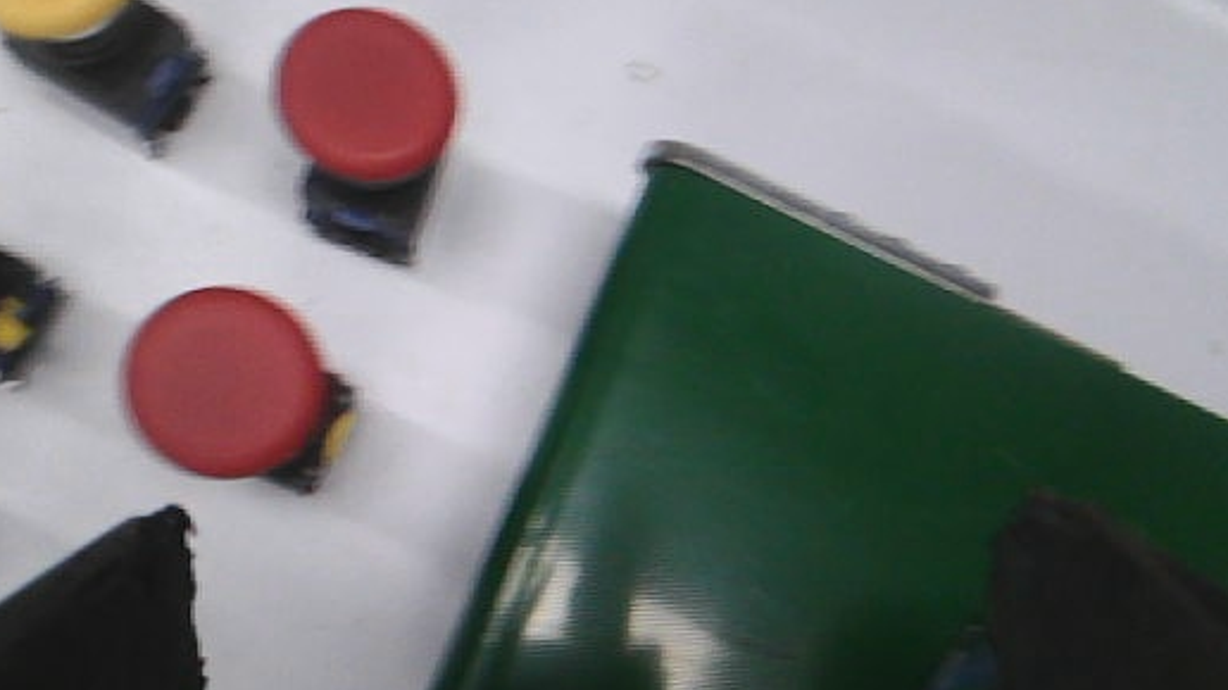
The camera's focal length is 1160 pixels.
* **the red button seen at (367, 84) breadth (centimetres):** 3.6
